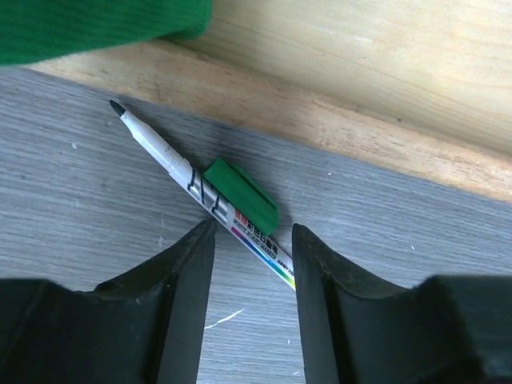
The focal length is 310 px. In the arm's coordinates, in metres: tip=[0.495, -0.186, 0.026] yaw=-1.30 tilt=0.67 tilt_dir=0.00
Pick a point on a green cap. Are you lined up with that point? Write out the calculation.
Green cap: at (240, 195)
Going straight down, the gripper lands at: (251, 228)
Offset right in the picture ≈ -0.006 m
Offset up in the picture ≈ 0.017 m
Picture right, in the arm's axes = (cos(yaw), sin(yaw)) = (cos(-1.30), sin(-1.30)) = (0.267, -0.964)
Picture up, in the arm's axes = (-sin(yaw), cos(yaw)) = (0.964, 0.267)
Move = offset right · picture right + offset up · picture up = -0.006 · (0.267, -0.964) + 0.017 · (0.964, 0.267) = (0.015, 0.010) m
Target = tip + move = (0.495, -0.186) + (0.015, 0.010) = (0.510, -0.176) m
Length of the move = √(0.015² + 0.010²) = 0.018 m
Lined up (within 0.02 m)? 0.018 < 0.02, so yes
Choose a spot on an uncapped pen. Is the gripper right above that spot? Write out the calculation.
Uncapped pen: at (160, 149)
Going straight down, the gripper lands at: (251, 228)
Offset right in the picture ≈ -0.039 m
Offset up in the picture ≈ 0.039 m
Picture right, in the arm's axes = (cos(yaw), sin(yaw)) = (cos(-1.30), sin(-1.30)) = (0.267, -0.964)
Picture up, in the arm's axes = (-sin(yaw), cos(yaw)) = (0.964, 0.267)
Move = offset right · picture right + offset up · picture up = -0.039 · (0.267, -0.964) + 0.039 · (0.964, 0.267) = (0.027, 0.048) m
Target = tip + move = (0.495, -0.186) + (0.027, 0.048) = (0.522, -0.138) m
Length of the move = √(0.027² + 0.048²) = 0.055 m
Lined up (within 0.02 m)? 0.055 ≥ 0.02, so no
